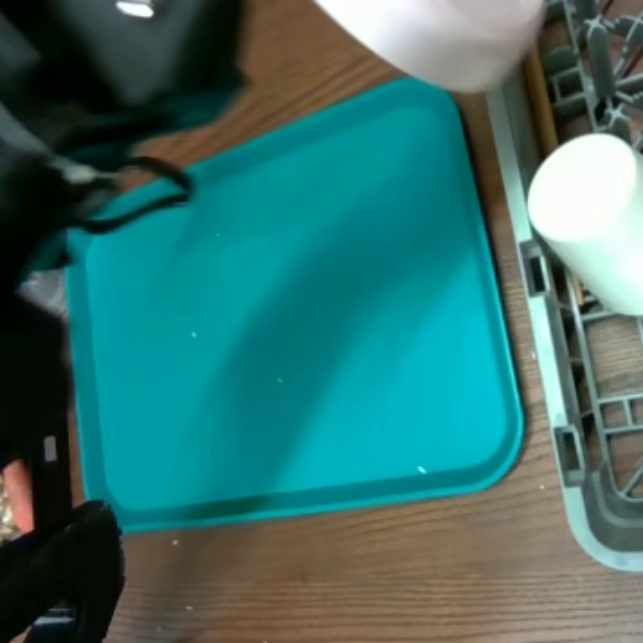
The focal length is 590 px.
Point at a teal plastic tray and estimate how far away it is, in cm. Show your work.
Location: (296, 386)
Edges: (242, 146), (315, 511)
Apparent size = sqrt((315 - 242)**2 + (511 - 146)**2) = 372 px
True size ~ 30.3 cm
Distance from the camera = focal length * true size / apparent size = 590 * 30.3 / 372 = 48.1 cm
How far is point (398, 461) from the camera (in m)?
0.425
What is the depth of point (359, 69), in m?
0.469
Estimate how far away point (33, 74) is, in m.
0.162
